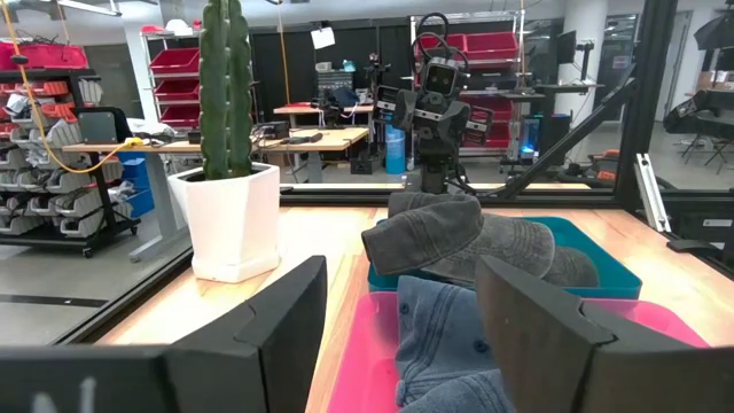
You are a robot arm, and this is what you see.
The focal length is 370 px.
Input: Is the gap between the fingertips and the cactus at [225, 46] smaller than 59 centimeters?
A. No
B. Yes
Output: B
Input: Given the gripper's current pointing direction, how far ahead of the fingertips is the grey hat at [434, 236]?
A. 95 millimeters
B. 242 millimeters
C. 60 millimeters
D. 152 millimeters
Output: B
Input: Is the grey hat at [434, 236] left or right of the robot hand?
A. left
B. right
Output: B
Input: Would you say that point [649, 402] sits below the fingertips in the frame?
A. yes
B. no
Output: A
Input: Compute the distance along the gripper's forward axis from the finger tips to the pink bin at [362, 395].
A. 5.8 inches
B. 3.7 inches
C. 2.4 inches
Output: A
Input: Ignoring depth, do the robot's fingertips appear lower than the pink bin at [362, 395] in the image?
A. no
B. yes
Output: A
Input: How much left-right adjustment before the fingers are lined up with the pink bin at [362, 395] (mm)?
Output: Left by 17 millimeters.
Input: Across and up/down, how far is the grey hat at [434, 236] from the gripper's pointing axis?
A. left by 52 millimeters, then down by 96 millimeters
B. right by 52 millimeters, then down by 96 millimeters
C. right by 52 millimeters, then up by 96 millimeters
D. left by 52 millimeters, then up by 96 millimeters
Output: B
